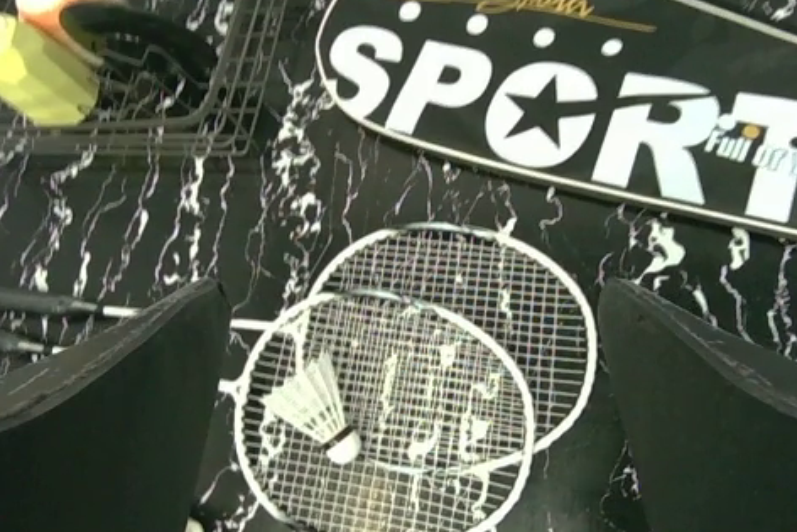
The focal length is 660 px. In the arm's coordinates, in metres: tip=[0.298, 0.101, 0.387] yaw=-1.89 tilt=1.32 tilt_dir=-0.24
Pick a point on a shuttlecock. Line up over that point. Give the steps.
Shuttlecock: at (304, 402)
Where the gripper would land: (574, 451)
Gap right in the image ~ -0.196 m
Gap up in the image ~ 0.038 m
Image right, in the arm's axes = (cos(yaw), sin(yaw)) = (cos(-1.89), sin(-1.89)) = (-0.314, -0.949)
Image up, in the arm's axes = (-sin(yaw), cos(yaw)) = (0.949, -0.314)
Move = gap right * image right + gap up * image up = -0.196 * (-0.314, -0.949) + 0.038 * (0.949, -0.314) = (0.098, 0.174) m
Goal = tip + move = (0.298, 0.101) + (0.098, 0.174) = (0.396, 0.275) m
Distance to move = sqrt(0.098**2 + 0.174**2) = 0.200 m
Lined up before the move (within 0.02 m)? 0.200 >= 0.02, so no
